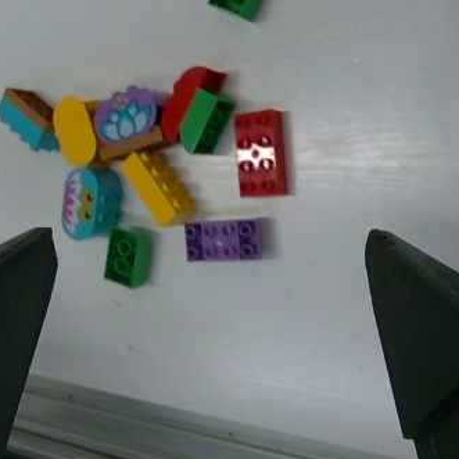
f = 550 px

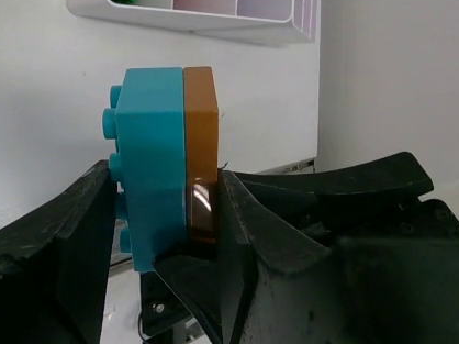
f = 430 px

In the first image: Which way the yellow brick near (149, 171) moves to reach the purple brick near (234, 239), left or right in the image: right.
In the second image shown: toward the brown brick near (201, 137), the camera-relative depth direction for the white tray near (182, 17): closer
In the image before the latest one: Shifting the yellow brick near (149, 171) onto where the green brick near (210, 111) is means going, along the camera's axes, 4.9 cm right, 4.4 cm up and 2.7 cm back.
